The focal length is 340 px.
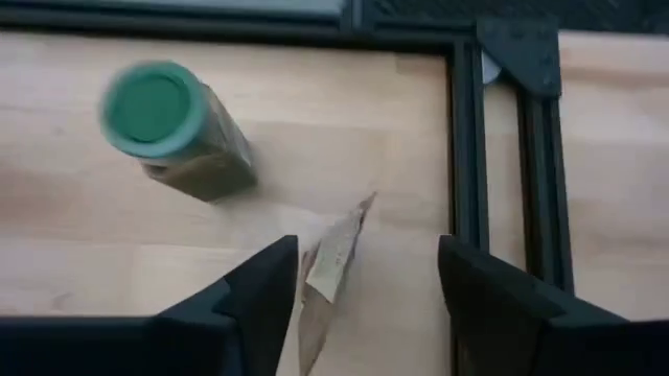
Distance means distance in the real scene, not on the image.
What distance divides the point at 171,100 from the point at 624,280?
28.8 cm

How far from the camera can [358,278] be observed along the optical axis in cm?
23.0

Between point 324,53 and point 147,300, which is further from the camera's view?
point 324,53

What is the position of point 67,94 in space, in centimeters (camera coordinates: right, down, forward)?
(-20.4, -7.3, 25.5)

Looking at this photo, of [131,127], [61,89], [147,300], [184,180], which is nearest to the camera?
[131,127]

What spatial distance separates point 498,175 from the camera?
0.24 metres

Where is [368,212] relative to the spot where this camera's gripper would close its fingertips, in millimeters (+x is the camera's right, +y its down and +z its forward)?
(12, -3, 130)

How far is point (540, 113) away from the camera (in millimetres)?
234

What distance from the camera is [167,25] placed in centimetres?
24.9

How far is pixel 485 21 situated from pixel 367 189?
14.9cm

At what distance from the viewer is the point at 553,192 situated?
224 mm

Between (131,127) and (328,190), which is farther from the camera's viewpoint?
(328,190)

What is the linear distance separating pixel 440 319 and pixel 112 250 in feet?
0.75

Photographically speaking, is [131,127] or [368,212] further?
[368,212]

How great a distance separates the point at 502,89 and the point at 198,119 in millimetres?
222

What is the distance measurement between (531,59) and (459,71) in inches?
1.97

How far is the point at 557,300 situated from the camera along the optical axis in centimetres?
6.5

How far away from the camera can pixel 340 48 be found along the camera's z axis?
0.857 feet

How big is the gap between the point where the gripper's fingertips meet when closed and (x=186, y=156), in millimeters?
92

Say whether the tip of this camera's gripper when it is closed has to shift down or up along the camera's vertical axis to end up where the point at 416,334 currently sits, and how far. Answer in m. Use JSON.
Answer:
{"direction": "down", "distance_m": 0.077}

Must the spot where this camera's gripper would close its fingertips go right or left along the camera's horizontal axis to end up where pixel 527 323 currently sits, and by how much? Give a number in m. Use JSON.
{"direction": "right", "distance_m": 0.026}

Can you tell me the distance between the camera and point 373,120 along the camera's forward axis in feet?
0.83

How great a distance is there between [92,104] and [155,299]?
15.3 centimetres

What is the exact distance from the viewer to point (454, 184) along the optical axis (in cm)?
23.5

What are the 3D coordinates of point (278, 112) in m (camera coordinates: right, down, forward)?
(-0.043, -0.058, 0.253)

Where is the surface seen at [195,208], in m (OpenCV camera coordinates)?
(-0.099, 0.013, 0.239)

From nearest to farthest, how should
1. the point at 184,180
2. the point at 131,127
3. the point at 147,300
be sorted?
the point at 131,127 → the point at 184,180 → the point at 147,300
